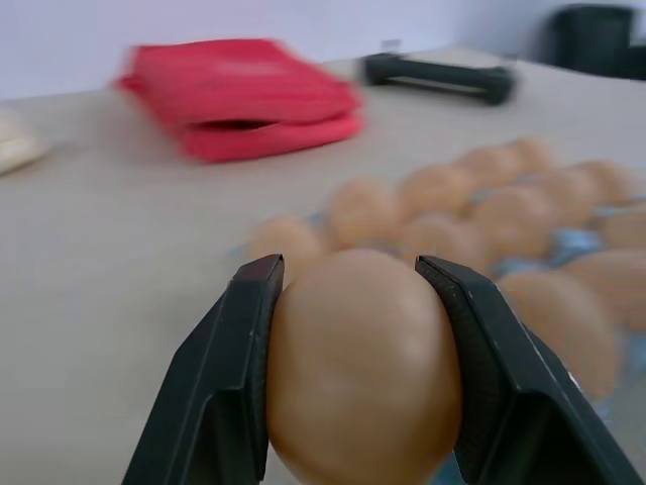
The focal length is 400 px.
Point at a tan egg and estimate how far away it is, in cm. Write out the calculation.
Position in the image: (364, 389)
Opposite edges: (268, 367), (457, 367)
Span in pixels = 457 − 268 = 189 px
Physical span ≈ 3.4 cm
Depth = focal length × physical span / span in pixels = 400 × 3.4 / 189 = 7.2 cm
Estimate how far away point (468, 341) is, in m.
0.069
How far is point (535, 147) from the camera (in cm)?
26.2
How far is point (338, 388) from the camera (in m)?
0.067
